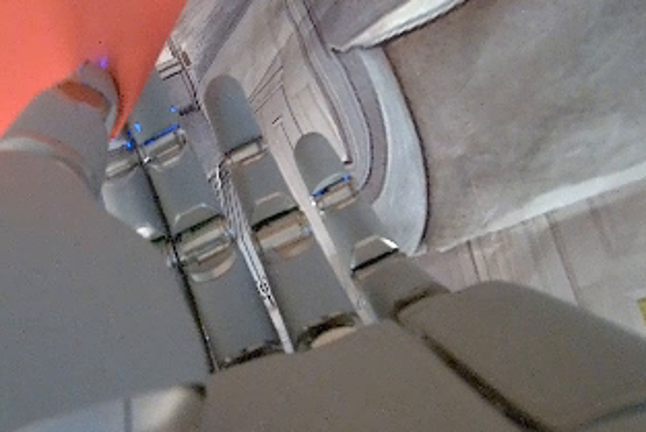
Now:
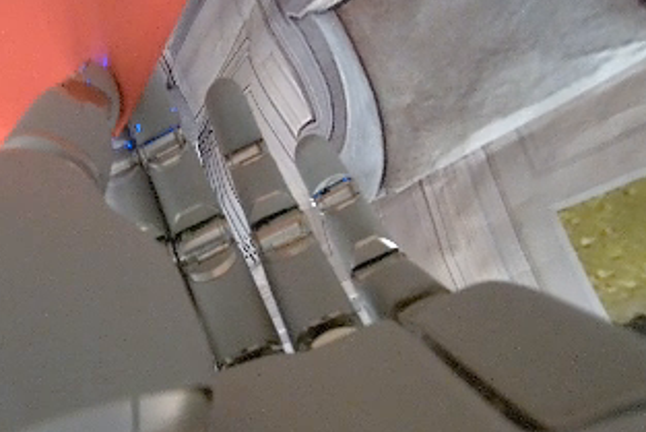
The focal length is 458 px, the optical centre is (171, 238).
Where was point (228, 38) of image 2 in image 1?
[260, 65]
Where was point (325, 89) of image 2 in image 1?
[364, 130]
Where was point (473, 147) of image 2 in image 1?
[534, 213]
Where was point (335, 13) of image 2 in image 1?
[382, 50]
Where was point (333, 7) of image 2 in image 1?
[381, 43]
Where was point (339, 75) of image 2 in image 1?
[382, 116]
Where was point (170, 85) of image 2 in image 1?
[193, 107]
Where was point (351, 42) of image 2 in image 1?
[398, 82]
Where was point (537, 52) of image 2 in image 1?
[619, 116]
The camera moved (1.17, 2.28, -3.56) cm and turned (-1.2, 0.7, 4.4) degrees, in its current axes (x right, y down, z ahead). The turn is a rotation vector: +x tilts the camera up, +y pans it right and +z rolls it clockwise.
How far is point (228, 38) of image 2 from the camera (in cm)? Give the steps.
Same point in image 1: (260, 65)
Lens distortion: small, but non-square pixels can throw off triangulation
Depth ≈ 53.6 cm
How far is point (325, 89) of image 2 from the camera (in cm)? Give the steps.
Same point in image 1: (364, 130)
Lens distortion: small, but non-square pixels can throw off triangulation
Depth ≈ 45.1 cm
